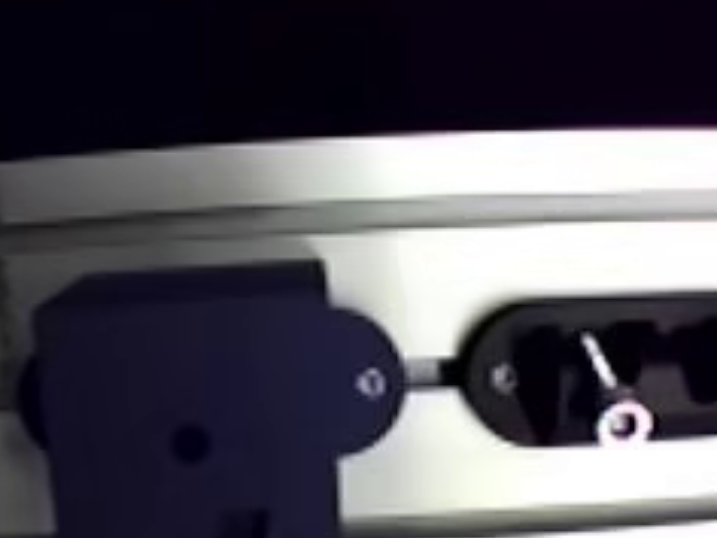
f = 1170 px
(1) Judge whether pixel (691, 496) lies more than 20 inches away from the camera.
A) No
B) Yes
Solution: A
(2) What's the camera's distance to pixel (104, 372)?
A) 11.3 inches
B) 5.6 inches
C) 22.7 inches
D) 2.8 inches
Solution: A
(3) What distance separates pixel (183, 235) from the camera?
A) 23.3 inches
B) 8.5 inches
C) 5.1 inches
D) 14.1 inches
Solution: D
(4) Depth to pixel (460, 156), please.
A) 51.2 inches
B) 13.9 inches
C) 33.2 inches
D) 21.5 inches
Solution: B
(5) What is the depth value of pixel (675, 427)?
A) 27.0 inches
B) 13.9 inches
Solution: B
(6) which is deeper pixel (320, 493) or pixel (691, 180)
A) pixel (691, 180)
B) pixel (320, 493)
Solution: A
